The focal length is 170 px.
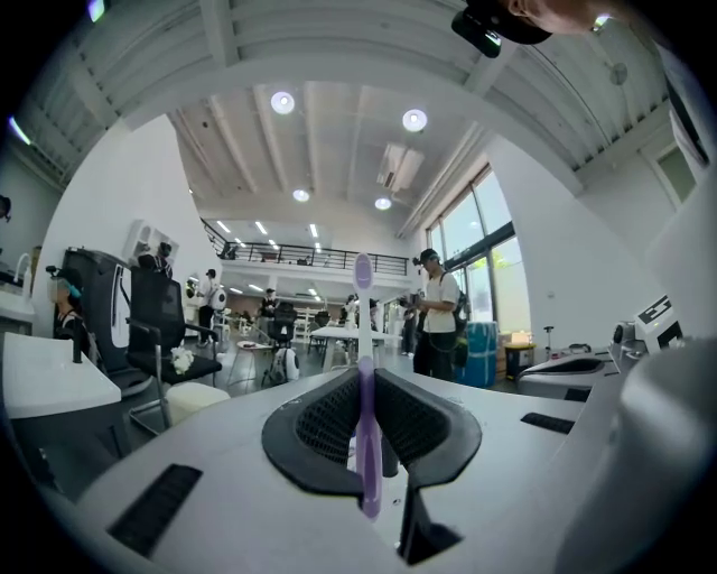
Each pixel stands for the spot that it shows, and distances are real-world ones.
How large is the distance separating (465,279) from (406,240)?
3.090 meters

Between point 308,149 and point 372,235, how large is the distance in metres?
3.487

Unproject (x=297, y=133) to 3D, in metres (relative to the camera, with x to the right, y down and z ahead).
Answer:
(-1.756, -4.178, 3.531)

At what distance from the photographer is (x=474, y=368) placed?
6.152ft

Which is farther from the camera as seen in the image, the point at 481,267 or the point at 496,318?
the point at 481,267

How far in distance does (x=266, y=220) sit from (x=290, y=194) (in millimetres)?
1313

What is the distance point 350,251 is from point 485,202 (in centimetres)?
421.6

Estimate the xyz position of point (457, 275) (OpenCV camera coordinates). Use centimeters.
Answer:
(250.4, -30.0, 408.6)

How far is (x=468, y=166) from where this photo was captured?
9.830 ft

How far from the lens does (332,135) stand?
3.605 metres

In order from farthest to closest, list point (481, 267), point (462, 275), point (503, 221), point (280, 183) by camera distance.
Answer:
point (280, 183)
point (462, 275)
point (481, 267)
point (503, 221)

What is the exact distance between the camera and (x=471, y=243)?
3522mm

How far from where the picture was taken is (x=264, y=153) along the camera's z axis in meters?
3.902

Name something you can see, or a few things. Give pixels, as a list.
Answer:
- purple toothbrush (365, 387)

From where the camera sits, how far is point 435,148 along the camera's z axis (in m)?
3.514

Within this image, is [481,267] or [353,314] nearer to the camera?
[353,314]

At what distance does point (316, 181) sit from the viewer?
16.453 ft

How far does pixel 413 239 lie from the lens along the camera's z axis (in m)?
5.982
